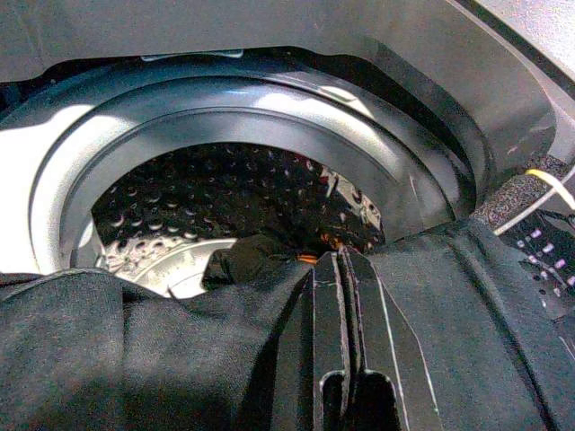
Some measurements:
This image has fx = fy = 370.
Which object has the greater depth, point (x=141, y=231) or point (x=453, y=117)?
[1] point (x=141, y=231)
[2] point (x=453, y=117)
1
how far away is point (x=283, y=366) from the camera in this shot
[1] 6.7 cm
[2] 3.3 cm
1
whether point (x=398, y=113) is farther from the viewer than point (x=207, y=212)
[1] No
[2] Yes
1
